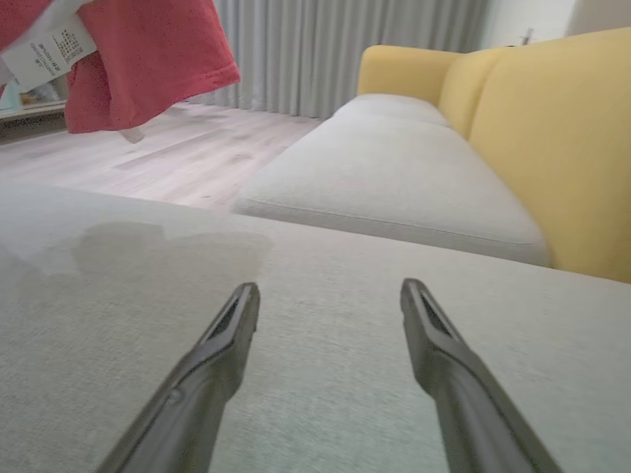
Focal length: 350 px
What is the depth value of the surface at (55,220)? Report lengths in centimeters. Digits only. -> 36.7
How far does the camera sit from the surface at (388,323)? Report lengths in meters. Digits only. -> 0.252
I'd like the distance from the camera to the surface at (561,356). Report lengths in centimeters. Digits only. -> 23.8
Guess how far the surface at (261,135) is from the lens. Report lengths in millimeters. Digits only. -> 2623
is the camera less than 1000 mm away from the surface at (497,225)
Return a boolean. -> true
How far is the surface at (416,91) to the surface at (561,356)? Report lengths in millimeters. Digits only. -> 2604
